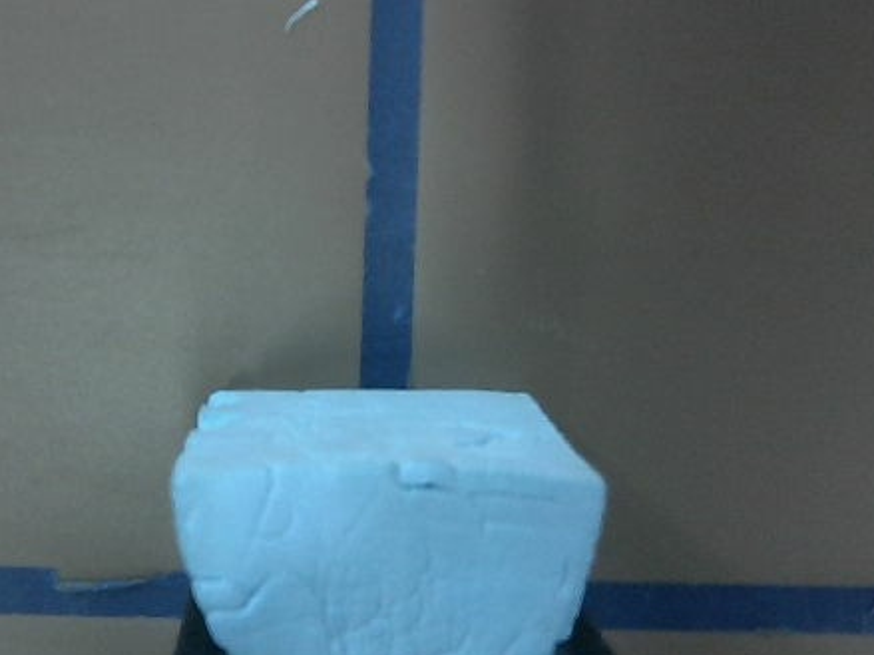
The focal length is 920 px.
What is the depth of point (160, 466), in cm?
18.1
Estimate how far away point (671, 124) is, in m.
0.175
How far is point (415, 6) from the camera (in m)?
0.173
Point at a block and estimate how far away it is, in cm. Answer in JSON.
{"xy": [389, 544], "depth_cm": 12.7}
